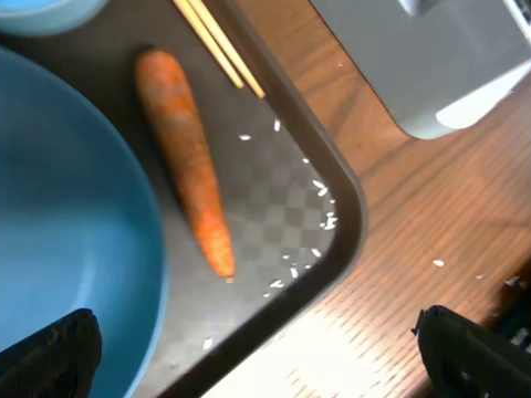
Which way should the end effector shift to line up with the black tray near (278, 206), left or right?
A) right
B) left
A
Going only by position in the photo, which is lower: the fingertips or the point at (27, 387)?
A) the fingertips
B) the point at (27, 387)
B
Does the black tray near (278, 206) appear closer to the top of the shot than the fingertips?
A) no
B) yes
B
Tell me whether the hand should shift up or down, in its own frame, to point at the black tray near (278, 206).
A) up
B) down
B
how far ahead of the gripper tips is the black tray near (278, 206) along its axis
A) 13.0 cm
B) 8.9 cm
A
